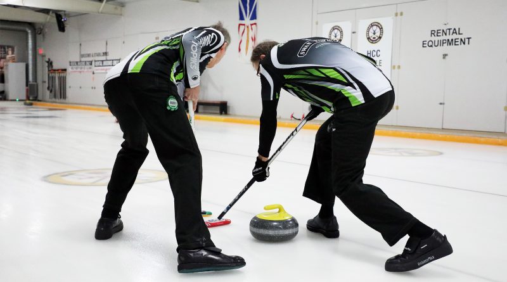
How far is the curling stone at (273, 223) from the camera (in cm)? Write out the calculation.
Edge pixels: (249, 224), (298, 224)
Real size ≈ 25.2 cm
Size in the image = 298 − 249 = 49 px
Focal length ≈ 500 px
Distance from the camera = focal length × real size / size in the image = 500 × 25.2 / 49 = 257.1 cm
